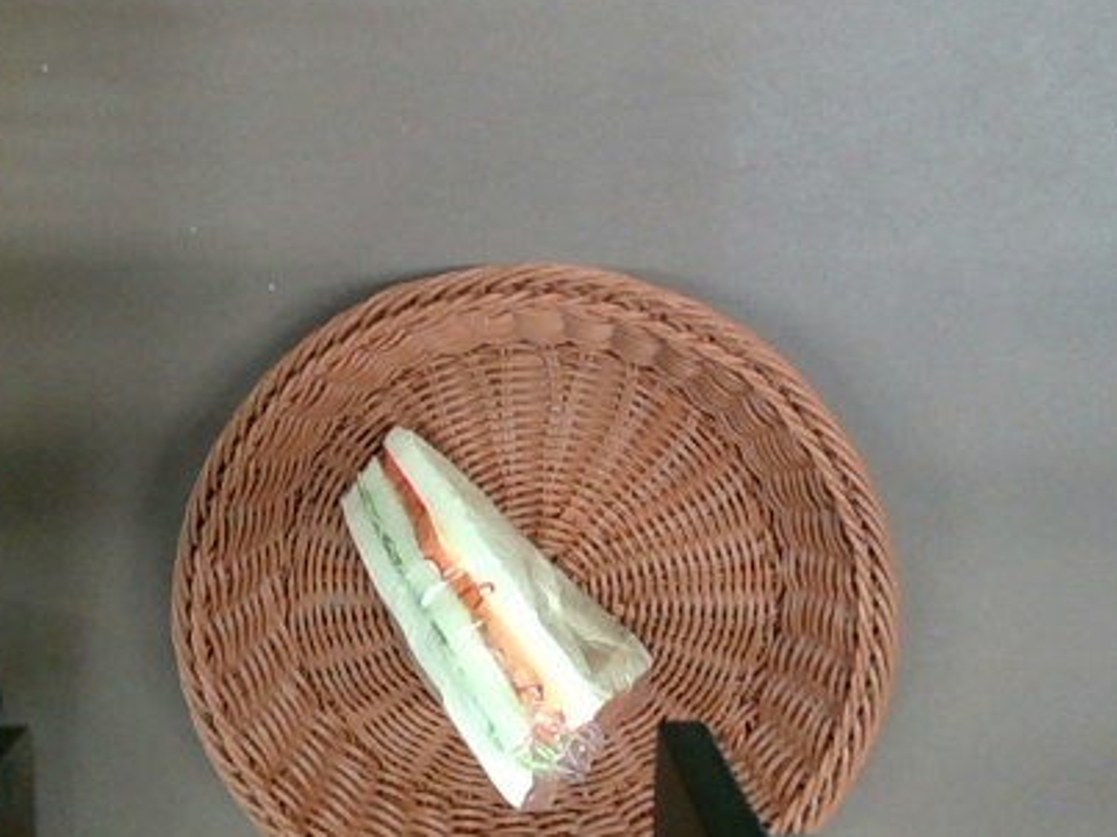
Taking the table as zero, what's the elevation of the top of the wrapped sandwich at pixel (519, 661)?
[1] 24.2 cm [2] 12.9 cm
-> [2] 12.9 cm
